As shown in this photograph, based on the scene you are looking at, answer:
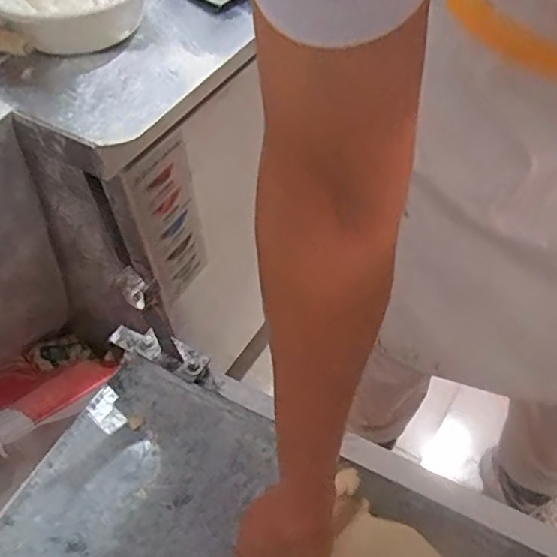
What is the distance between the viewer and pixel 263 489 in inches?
26.40

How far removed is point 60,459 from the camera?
68.2cm

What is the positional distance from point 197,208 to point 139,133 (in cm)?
23.6

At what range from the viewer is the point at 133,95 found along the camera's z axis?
67.2cm

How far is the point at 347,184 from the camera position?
33.8 cm

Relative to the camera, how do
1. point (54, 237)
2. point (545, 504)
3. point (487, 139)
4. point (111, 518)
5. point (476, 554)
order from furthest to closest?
1. point (545, 504)
2. point (54, 237)
3. point (111, 518)
4. point (476, 554)
5. point (487, 139)

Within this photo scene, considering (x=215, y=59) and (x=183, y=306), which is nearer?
(x=215, y=59)

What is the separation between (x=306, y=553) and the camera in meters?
0.492

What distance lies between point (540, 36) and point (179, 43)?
45.1 centimetres

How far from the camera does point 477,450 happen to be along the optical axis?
1249 mm

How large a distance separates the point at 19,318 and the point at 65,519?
417mm

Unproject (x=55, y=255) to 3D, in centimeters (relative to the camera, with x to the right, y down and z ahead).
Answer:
(-35.4, -3.4, 92.8)

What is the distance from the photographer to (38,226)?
0.830 metres

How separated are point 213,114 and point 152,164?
0.128 m

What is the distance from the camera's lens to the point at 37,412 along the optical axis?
81.5 centimetres

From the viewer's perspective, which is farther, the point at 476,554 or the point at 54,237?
the point at 54,237

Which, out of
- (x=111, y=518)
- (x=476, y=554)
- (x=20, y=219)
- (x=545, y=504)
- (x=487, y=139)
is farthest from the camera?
(x=545, y=504)

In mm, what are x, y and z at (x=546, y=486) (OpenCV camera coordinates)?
(490, 380, 1026)

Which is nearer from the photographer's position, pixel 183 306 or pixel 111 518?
pixel 111 518

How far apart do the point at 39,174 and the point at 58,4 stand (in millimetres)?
217

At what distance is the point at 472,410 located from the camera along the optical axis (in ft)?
4.254

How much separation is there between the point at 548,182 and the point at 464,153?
8.3 cm

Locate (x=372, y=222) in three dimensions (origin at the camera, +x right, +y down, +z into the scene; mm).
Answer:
(58, -34, 360)
